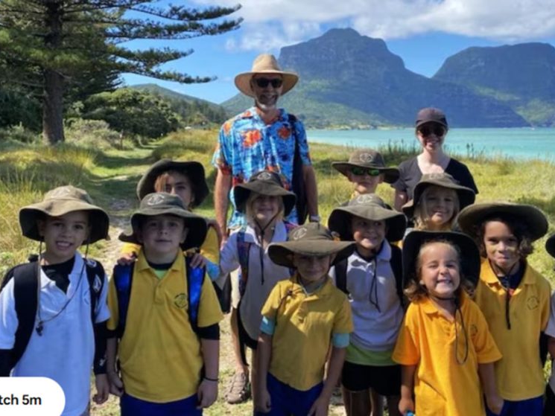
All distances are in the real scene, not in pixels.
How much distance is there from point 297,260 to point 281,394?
1.90 ft

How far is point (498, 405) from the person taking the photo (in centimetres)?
208

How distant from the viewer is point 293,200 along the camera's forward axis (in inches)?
112

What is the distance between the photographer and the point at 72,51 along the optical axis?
1479 cm

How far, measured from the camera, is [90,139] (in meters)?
22.5

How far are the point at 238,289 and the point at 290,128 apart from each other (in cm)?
99

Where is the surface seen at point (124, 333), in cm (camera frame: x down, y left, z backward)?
(50, 61, -219)

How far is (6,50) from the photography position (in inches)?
556

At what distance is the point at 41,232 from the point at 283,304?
1.02m

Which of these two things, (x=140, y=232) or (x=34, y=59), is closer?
(x=140, y=232)

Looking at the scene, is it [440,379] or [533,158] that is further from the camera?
[533,158]

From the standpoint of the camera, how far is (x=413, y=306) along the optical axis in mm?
2182

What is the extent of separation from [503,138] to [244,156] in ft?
228

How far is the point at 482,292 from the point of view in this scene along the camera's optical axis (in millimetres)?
2214

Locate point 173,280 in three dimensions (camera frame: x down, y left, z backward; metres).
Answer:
(0.29, 0.41, -2.19)

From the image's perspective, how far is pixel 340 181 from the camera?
1008cm

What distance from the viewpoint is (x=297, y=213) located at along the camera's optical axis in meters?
3.20

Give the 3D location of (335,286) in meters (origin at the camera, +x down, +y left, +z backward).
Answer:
(0.35, -0.26, -2.37)

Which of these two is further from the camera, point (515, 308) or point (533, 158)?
point (533, 158)

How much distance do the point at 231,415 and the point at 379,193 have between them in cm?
675

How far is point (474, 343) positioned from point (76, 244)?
162 cm
